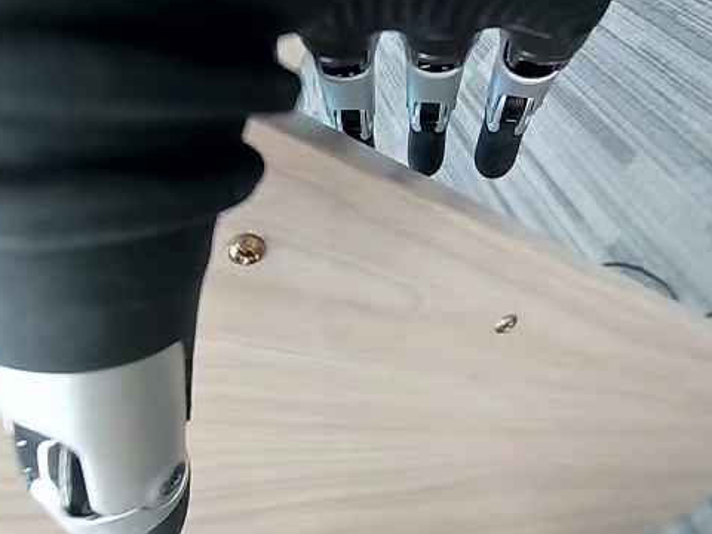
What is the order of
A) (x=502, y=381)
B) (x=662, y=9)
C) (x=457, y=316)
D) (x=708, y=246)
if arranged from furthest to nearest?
(x=662, y=9) → (x=708, y=246) → (x=502, y=381) → (x=457, y=316)

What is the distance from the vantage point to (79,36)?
0.129 feet

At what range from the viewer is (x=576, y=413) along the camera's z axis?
0.262 metres

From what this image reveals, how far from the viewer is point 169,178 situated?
0.048 metres

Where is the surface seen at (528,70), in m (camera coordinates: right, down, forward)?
(0.051, -0.058, 0.143)

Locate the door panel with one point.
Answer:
(478, 416)

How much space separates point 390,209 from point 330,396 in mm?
83

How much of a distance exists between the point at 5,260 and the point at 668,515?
735 mm

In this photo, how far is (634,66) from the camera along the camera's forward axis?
0.835m

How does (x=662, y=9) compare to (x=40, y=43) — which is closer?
(x=40, y=43)

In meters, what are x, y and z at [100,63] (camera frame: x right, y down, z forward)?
(-0.022, -0.018, 0.041)

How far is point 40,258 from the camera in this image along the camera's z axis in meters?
0.046

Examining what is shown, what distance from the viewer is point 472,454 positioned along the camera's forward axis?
0.831ft

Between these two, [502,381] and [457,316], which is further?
[502,381]

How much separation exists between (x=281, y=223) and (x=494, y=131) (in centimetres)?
10.2

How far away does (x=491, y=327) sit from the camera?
18.4cm

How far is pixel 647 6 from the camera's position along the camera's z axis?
2.755ft

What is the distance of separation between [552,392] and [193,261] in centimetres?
22.0
